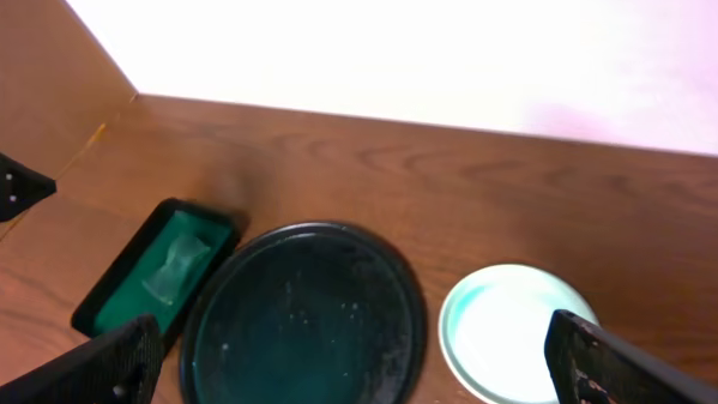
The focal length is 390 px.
what depth is point 342,249 at
In millimeters, please. A rough figure will do.
646 mm
From the viewpoint of this shot, is point 314,240 under 1000 mm away? Return a boolean.
true
Seen from the camera, which is farther off, point 178,365 or point 535,350?
point 178,365
camera to point 420,44 distance pls
In millimeters, please. A rough figure will do.
646 mm
I want to know how far point 584,74 is from the camera. In millimeters, please. A rough figure will do.
591 mm
Estimate the distance from the camera to point 687,246. In millimeters, please. A rough figure will do.
547 mm
how far between point 342,249 and point 584,74
In millimeters, please. A rough figure will do.
459 mm
